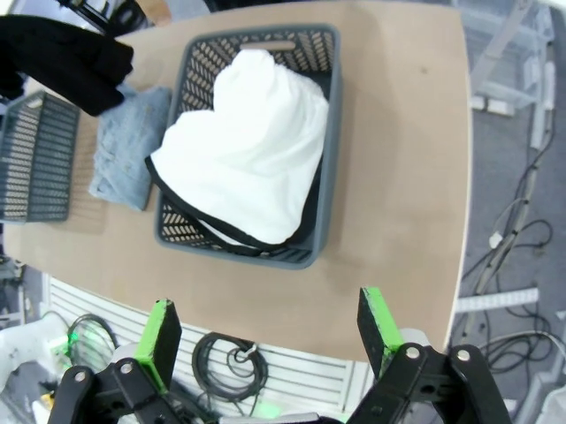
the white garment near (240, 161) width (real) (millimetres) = 165
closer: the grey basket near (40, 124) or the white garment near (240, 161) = white garment
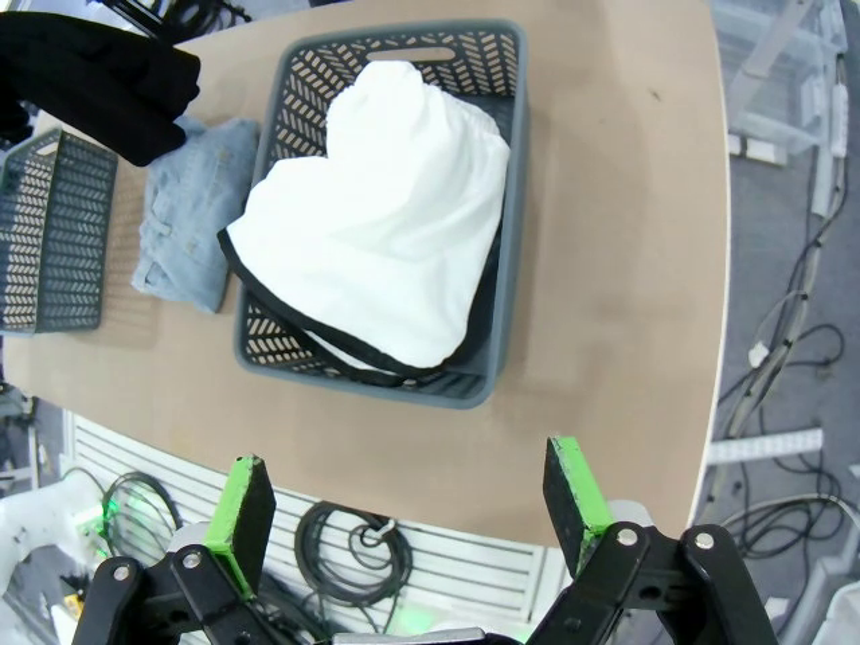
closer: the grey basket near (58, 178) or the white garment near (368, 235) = white garment
